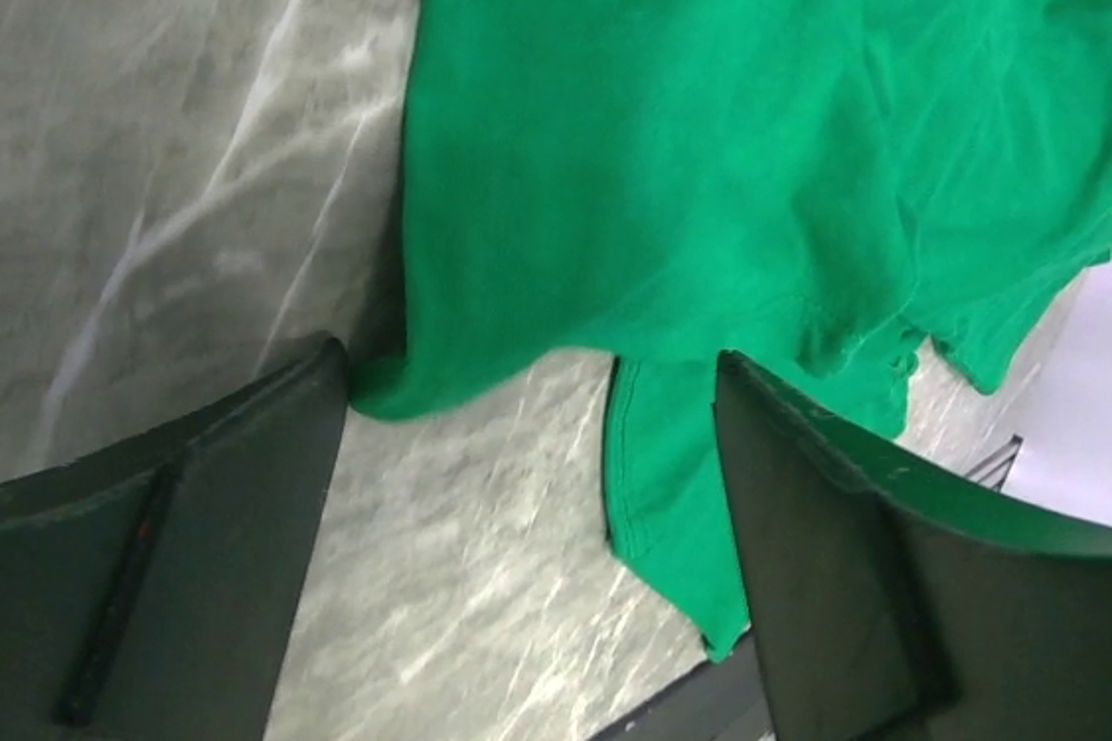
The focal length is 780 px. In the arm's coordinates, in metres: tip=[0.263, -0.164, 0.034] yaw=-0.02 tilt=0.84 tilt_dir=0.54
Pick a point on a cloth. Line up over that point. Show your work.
Cloth: at (798, 80)
Where the gripper would land: (484, 337)
Offset right in the picture: about 0.102 m
Offset up in the picture: about 0.037 m
Picture right, in the arm's axes = (cos(yaw), sin(yaw)) = (cos(-0.02), sin(-0.02)) = (1.000, -0.020)
Picture up, in the arm's axes = (-sin(yaw), cos(yaw)) = (0.020, 1.000)
Move = offset right * picture right + offset up * picture up = 0.102 * (1.000, -0.020) + 0.037 * (0.020, 1.000) = (0.103, 0.035) m
New position = tip + move = (0.263, -0.164) + (0.103, 0.035) = (0.366, -0.129) m
Distance to move = sqrt(0.103^2 + 0.035^2) = 0.109 m
Lined up to begin with (within 0.02 m)? 0.109 >= 0.02, so no
